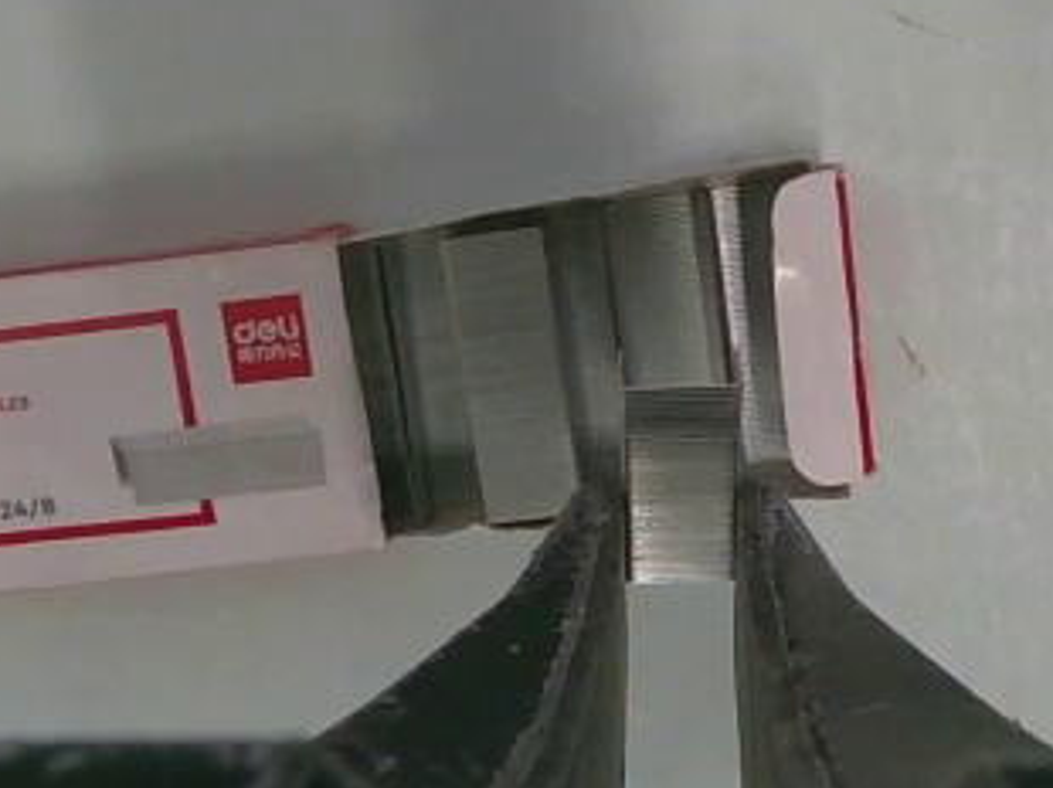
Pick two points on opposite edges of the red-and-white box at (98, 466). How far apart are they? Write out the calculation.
True span ≈ 3.8 cm
Edge pixels: (76, 266), (111, 577)
Span in the image = √((111 - 76)² + (577 - 266)²) = 313 px
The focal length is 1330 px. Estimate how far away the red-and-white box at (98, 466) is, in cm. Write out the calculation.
Depth = focal length × true span / span in the image = 1330 × 3.8 / 313 = 16.1 cm
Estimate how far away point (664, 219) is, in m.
0.16
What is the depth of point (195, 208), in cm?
16.5
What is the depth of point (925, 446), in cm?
17.0
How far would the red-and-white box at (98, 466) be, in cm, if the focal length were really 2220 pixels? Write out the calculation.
Depth = focal length × true span / span in the image = 2220 × 3.8 / 313 = 27.0 cm
